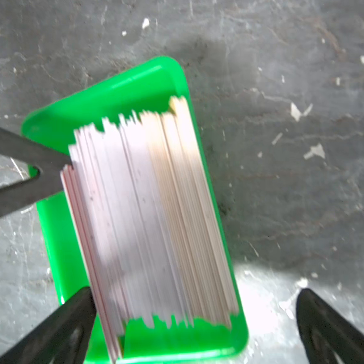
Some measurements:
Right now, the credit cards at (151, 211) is 4.2 centimetres from the gripper tips.
